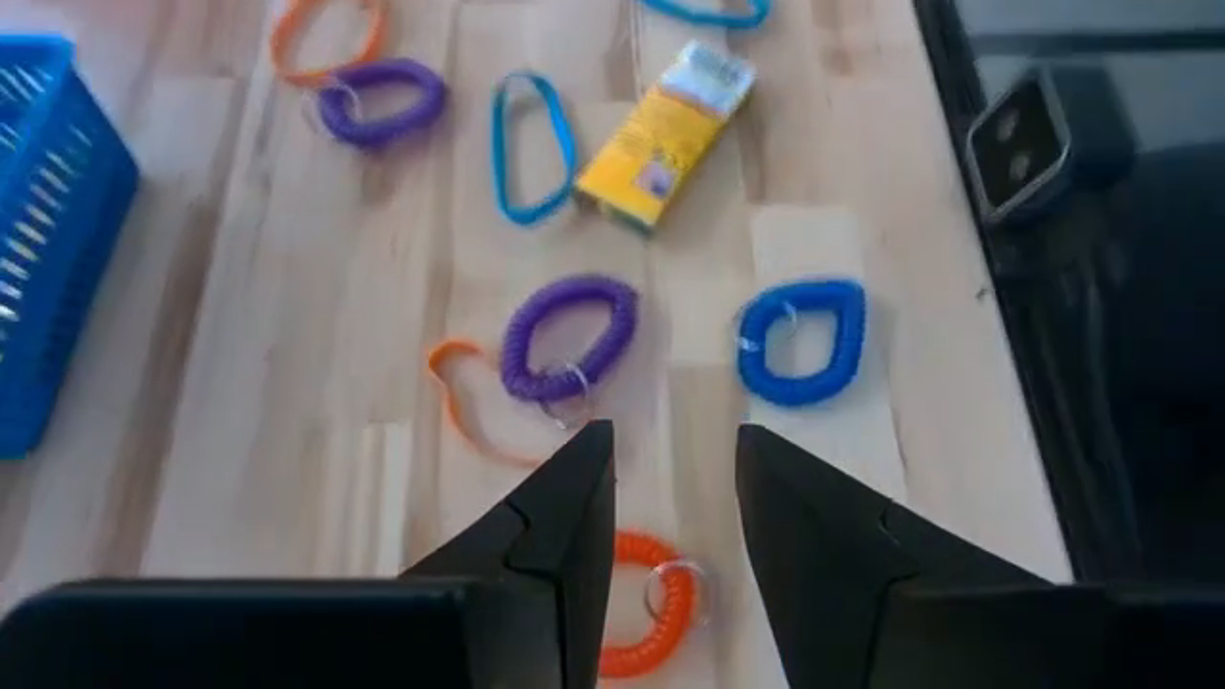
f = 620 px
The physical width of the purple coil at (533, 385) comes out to 45mm.
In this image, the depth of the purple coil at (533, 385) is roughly 216mm.
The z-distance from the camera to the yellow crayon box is 247mm.
